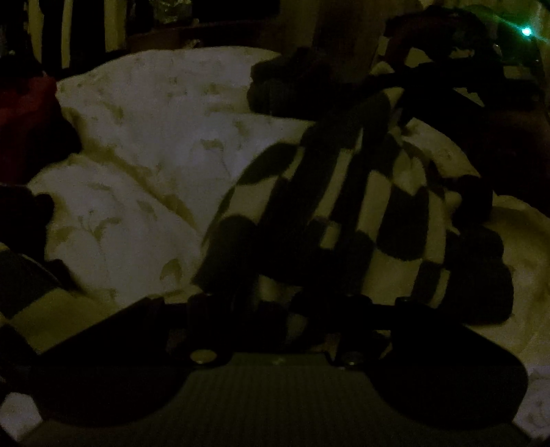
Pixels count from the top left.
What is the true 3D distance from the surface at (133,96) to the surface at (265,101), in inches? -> About 13.7 in, straight-line.
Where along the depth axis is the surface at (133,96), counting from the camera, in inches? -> 18.2 in or so.
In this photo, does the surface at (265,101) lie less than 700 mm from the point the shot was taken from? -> yes
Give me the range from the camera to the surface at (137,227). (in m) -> 0.233 m or so.
